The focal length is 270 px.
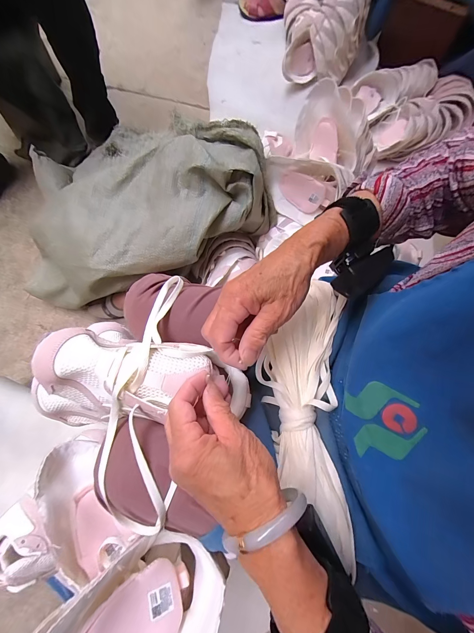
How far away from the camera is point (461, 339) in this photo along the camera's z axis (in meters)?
0.19

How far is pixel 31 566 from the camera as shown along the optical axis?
0.38m

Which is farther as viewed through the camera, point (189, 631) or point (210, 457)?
point (189, 631)

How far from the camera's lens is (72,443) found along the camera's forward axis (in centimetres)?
37.9

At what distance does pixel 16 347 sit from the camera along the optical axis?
2.370 ft

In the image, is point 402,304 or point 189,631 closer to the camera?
point 402,304

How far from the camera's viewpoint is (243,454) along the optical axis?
0.634 ft

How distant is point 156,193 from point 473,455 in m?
0.62

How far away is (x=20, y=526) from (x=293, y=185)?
32.43 inches

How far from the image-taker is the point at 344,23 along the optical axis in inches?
38.35

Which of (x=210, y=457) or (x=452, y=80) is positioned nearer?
(x=210, y=457)

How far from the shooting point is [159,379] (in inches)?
11.06

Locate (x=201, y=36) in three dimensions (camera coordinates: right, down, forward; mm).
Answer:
(-167, -1306, 1271)

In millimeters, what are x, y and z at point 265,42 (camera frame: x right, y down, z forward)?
(128, -1216, 1207)

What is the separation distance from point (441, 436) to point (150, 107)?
4.360 feet

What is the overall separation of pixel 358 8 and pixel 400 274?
1.20 m

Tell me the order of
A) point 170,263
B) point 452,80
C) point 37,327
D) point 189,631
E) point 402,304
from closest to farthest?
1. point 402,304
2. point 189,631
3. point 170,263
4. point 37,327
5. point 452,80

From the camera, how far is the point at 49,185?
2.382ft

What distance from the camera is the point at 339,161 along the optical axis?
0.71 metres

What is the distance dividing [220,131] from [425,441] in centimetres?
67.4

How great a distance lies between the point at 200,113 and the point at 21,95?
0.59 metres

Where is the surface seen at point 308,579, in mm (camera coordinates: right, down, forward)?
(45, 164, 169)

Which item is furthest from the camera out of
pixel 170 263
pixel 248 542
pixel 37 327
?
pixel 37 327
